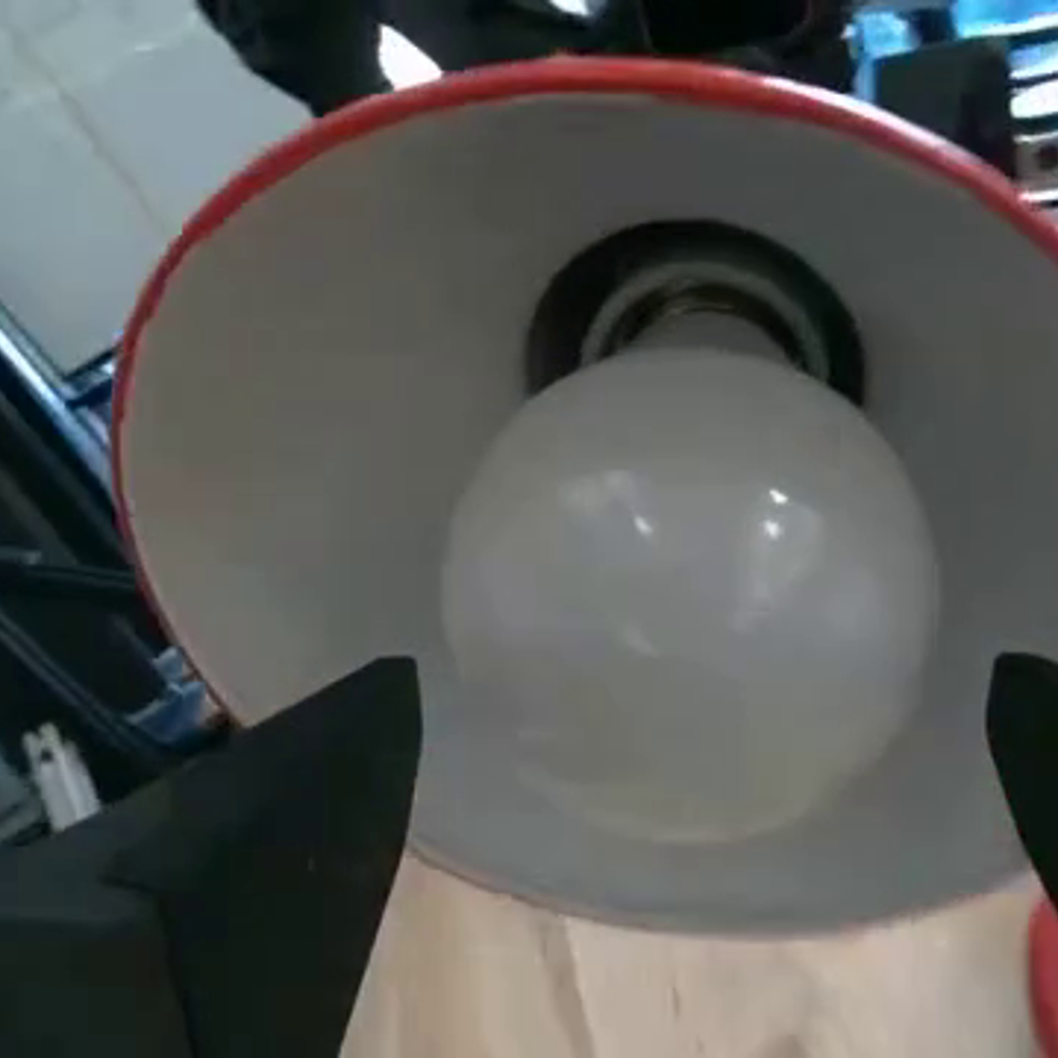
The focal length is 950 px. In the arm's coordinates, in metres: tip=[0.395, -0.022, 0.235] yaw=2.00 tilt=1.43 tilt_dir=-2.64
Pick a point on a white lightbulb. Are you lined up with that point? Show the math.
White lightbulb: pixel (692, 615)
Where the gripper would land if it went straight down: (709, 692)
Offset right in the image ≈ 0.003 m
Offset up in the image ≈ -0.003 m
Image right, in the arm's axes = (cos(yaw), sin(yaw)) = (cos(2.00), sin(2.00)) = (-0.416, 0.909)
Image up, in the arm's axes = (-sin(yaw), cos(yaw)) = (-0.909, -0.416)
Move = offset right × image right + offset up × image up = 0.003 × (-0.416, 0.909) + (-0.003) × (-0.909, -0.416) = (0.001, 0.004) m
Target = tip + move = (0.395, -0.022) + (0.001, 0.004) = (0.396, -0.018) m
Length of the move = √(0.001² + 0.004²) = 0.004 m
Lined up (within 0.02 m)? 0.004 < 0.02, so yes
